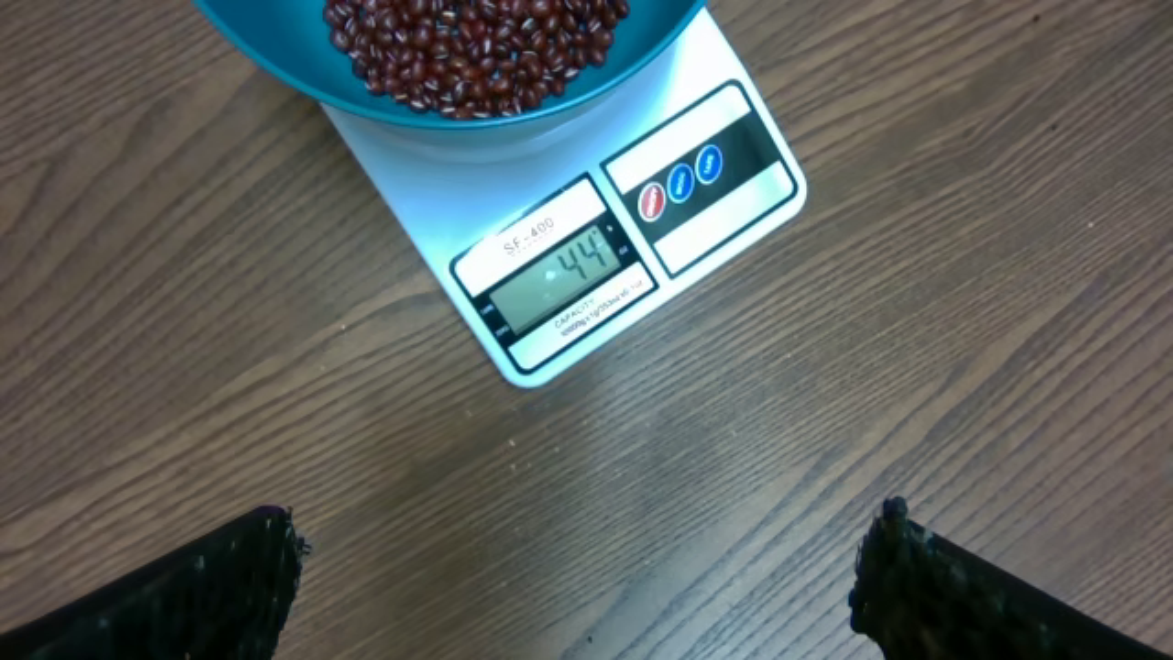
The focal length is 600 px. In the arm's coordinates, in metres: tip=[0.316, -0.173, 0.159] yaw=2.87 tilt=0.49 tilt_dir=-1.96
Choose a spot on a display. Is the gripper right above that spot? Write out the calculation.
Display: pixel (572, 268)
Where the gripper would land: (562, 419)
Error right in the image ≈ 0.003 m
Error up in the image ≈ 0.064 m
Image right, in the arm's axes = (cos(yaw), sin(yaw)) = (cos(2.87), sin(2.87)) = (-0.963, 0.268)
Image up, in the arm's axes = (-sin(yaw), cos(yaw)) = (-0.268, -0.963)
Move = error right · image right + error up · image up = 0.003 · (-0.963, 0.268) + 0.064 · (-0.268, -0.963) = (-0.020, -0.061) m
Goal = tip + move = (0.316, -0.173) + (-0.020, -0.061) = (0.296, -0.234) m
Distance to move = √((-0.020)² + (-0.061)²) = 0.064 m
Lined up (within 0.02 m)? 0.064 ≥ 0.02, so no
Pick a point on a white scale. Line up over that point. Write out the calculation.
White scale: pixel (572, 217)
Where the gripper would land: (562, 419)
Error right in the image ≈ 0.003 m
Error up in the image ≈ 0.084 m
Image right, in the arm's axes = (cos(yaw), sin(yaw)) = (cos(2.87), sin(2.87)) = (-0.963, 0.268)
Image up, in the arm's axes = (-sin(yaw), cos(yaw)) = (-0.268, -0.963)
Move = error right · image right + error up · image up = 0.003 · (-0.963, 0.268) + 0.084 · (-0.268, -0.963) = (-0.025, -0.080) m
Goal = tip + move = (0.316, -0.173) + (-0.025, -0.080) = (0.291, -0.253) m
Distance to move = √((-0.025)² + (-0.080)²) = 0.084 m
Lined up to begin with (within 0.02 m)? 0.084 ≥ 0.02, so no
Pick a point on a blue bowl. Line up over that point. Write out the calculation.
Blue bowl: pixel (275, 28)
Where the gripper would land: (562, 419)
Error right in the image ≈ -0.096 m
Error up in the image ≈ 0.132 m
Image right, in the arm's axes = (cos(yaw), sin(yaw)) = (cos(2.87), sin(2.87)) = (-0.963, 0.268)
Image up, in the arm's axes = (-sin(yaw), cos(yaw)) = (-0.268, -0.963)
Move = error right · image right + error up · image up = -0.096 · (-0.963, 0.268) + 0.132 · (-0.268, -0.963) = (0.057, -0.153) m
Goal = tip + move = (0.316, -0.173) + (0.057, -0.153) = (0.373, -0.326) m
Distance to move = √(0.057² + (-0.153)²) = 0.163 m
Lined up to begin with (within 0.02 m)? 0.163 ≥ 0.02, so no
